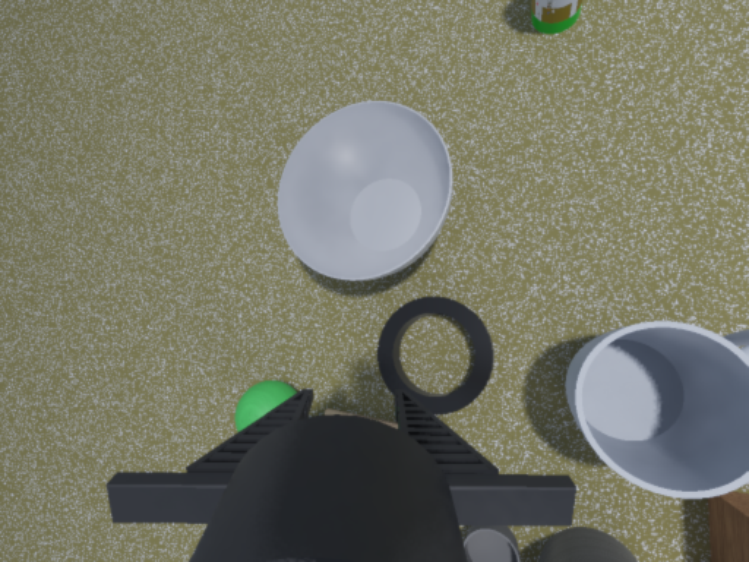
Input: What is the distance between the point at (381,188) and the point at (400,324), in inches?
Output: 6.0in.
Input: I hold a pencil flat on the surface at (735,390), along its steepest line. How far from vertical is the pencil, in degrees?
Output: 1°.
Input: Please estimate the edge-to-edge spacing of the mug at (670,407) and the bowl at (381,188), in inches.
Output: 5.5in.
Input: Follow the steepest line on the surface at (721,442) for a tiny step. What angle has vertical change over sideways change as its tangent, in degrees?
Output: 88°.
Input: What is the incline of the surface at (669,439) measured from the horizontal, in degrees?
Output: 83°.
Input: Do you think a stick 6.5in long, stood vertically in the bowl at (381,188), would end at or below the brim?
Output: Nope.
